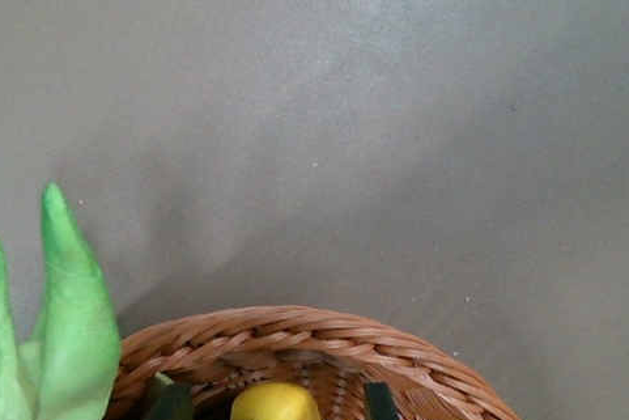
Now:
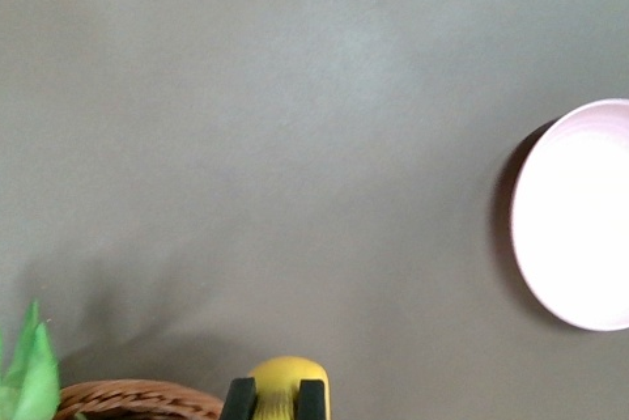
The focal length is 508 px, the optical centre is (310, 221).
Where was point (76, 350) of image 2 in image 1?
[144, 291]
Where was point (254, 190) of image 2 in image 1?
[371, 6]
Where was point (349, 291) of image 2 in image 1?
[539, 146]
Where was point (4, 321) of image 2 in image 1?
[35, 259]
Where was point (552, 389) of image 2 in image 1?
out of view
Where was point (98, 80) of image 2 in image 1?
out of view
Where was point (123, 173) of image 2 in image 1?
[169, 7]
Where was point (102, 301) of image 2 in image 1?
[171, 210]
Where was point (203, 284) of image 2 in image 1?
[317, 164]
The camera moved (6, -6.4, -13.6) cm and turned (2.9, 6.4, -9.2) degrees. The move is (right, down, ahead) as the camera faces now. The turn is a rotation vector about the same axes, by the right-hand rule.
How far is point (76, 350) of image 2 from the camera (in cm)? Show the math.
In image 1: (144, 291)
Lens distortion: small
Corrected for the turn = (144, 291) rotated by (-2.9, -6.4, 9.2) degrees = (65, 287)
Disparity in y = 287 - 350 = -63 px
Pixels from centre = 287 - 221 = 66 px
Depth = (focal length × move down - pixels from centre × move ahead) / disparity = (508 × (-6.4) - 66 × (-13.6)) / (-63) = (-3251.2 - (-897.6)) / (-63) = -2353.6 / (-63) = 37.4 cm
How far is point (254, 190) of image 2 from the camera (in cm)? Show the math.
In image 1: (371, 6)
Lens distortion: small
Corrected for the turn = (371, 6) rotated by (-2.9, -6.4, 9.2) degrees = (344, 45)
Disparity in y = 45 - 190 = -145 px
Pixels from centre = 45 - 221 = -176 px
Depth = (focal length × move down - pixels from centre × move ahead) / disparity = (508 × (-6.4) - (-176) × (-13.6)) / (-145) = (-3251.2 - 2393.6) / (-145) = -5644.8 / (-145) = 38.9 cm
